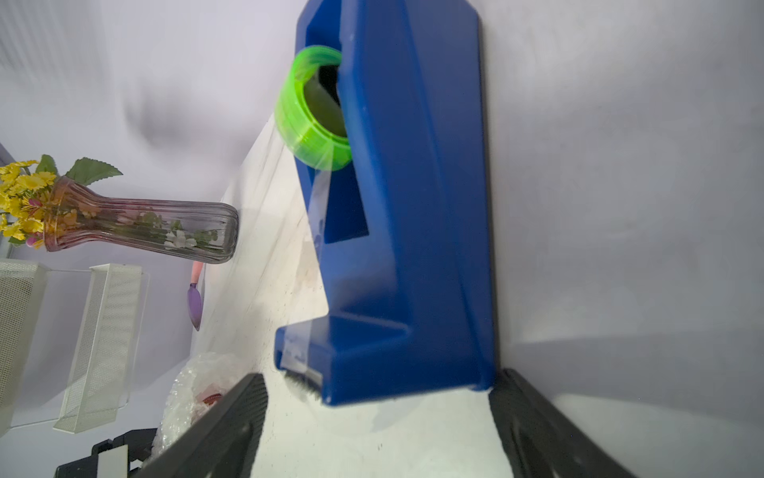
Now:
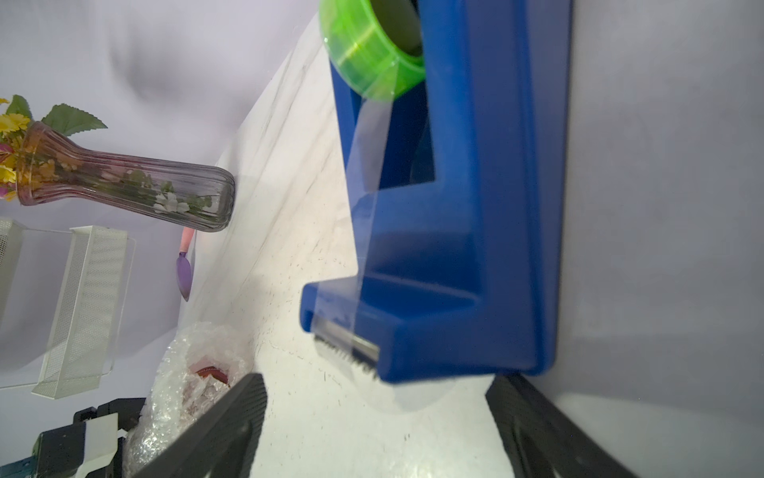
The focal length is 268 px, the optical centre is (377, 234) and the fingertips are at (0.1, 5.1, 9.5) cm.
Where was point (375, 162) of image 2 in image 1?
[321, 221]
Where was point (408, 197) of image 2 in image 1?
[352, 248]
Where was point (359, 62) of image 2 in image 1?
[306, 147]
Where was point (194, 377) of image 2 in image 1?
[201, 405]
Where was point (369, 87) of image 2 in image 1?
[319, 162]
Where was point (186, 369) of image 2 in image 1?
[192, 400]
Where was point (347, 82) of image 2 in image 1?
[301, 160]
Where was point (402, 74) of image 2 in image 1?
[337, 154]
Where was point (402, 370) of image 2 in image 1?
[338, 394]
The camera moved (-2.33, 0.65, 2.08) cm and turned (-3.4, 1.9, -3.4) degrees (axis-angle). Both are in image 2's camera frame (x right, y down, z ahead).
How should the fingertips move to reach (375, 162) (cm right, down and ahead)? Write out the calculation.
Same point in image 1: (321, 221)
Lens distortion: small
Without the rotation = (321, 221) rotated by (3.4, -1.9, 3.4) degrees = (313, 201)
Disparity in x = 313 - 375 = -62 px
Pixels from centre = 313 - 377 = -64 px
Depth = (focal length * move right - pixels from centre * move ahead) / disparity = (268 * (-2.33) - (-64) * 2.08) / (-62) = (-624.44 - (-133.12)) / (-62) = -491.32 / (-62) = 7.9 cm
Right of the camera = (x - centre x) * depth / focal length = (375 - 377) * 7.9 / 268 = -0.1 cm
Down from the camera = (y - centre y) * depth / focal length = (162 - 234) * 7.9 / 268 = -2.1 cm
From the fingertips = (right, down, depth) - fingertips = (-0.1, -2.1, 7.9) - (0.1, 5.1, 9.5) = (-0.2, -7.2, -1.6) cm
Is that point where the fingertips would close? no
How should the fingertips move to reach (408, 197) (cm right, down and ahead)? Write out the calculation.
Same point in image 1: (352, 248)
Lens distortion: small
Without the rotation = (352, 248) rotated by (3.4, -1.9, 3.4) degrees = (343, 230)
Disparity in x = 343 - 408 = -65 px
Pixels from centre = 343 - 377 = -34 px
Depth = (focal length * move right - pixels from centre * move ahead) / disparity = (268 * (-2.33) - (-34) * 2.08) / (-65) = (-624.44 - (-70.72)) / (-65) = -553.72 / (-65) = 8.5 cm
Right of the camera = (x - centre x) * depth / focal length = (408 - 377) * 8.5 / 268 = 1.0 cm
Down from the camera = (y - centre y) * depth / focal length = (197 - 234) * 8.5 / 268 = -1.2 cm
From the fingertips = (right, down, depth) - fingertips = (1.0, -1.2, 8.5) - (0.1, 5.1, 9.5) = (0.9, -6.3, -1.0) cm
Is that point where the fingertips would close? no
